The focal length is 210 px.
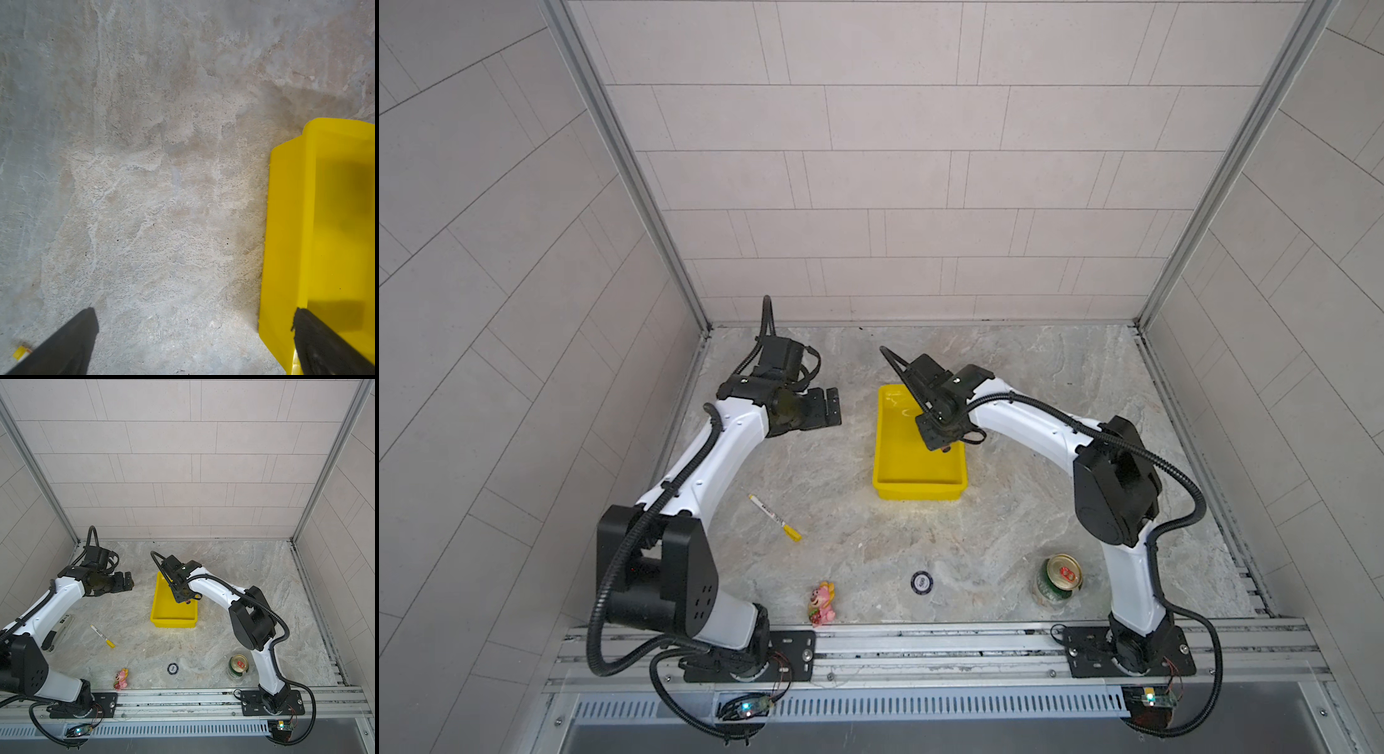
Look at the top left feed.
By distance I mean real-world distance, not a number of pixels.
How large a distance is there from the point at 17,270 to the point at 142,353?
150 millimetres

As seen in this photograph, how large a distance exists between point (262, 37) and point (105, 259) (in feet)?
1.009

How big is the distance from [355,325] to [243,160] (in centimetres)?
26.2

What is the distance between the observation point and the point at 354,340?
0.254m

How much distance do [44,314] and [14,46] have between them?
0.245 meters

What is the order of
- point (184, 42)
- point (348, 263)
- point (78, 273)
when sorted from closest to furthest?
1. point (78, 273)
2. point (184, 42)
3. point (348, 263)

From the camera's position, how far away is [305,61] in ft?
0.904

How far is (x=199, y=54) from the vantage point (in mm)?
249

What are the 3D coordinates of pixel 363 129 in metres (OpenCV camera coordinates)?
(0.174, -0.053, 0.202)

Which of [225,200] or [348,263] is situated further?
[348,263]

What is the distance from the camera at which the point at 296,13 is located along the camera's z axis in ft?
0.906

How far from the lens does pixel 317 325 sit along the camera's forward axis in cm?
7.6

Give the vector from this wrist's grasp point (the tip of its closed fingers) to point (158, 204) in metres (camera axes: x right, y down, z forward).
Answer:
(-0.035, -0.036, 0.143)

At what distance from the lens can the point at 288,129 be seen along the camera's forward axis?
26.8cm

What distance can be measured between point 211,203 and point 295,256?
0.333 ft

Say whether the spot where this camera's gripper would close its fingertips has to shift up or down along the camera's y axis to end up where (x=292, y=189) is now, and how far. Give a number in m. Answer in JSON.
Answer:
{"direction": "up", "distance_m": 0.052}

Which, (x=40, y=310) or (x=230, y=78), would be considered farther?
(x=230, y=78)

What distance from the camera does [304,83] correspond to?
274mm

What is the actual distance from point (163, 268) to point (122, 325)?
0.226 feet

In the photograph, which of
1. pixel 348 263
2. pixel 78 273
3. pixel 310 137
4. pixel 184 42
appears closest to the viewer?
pixel 310 137

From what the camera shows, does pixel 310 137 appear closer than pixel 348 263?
Yes

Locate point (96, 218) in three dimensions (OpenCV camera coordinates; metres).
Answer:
(-0.094, 0.031, 0.222)

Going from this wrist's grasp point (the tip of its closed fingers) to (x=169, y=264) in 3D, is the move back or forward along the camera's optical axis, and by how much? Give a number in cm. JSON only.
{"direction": "forward", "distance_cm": 14.2}

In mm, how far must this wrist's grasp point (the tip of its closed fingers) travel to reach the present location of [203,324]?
175

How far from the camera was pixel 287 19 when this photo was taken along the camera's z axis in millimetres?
273

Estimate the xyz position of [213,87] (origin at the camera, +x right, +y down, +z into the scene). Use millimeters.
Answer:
(31, -110, 251)

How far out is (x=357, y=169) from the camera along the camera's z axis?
10.91 inches
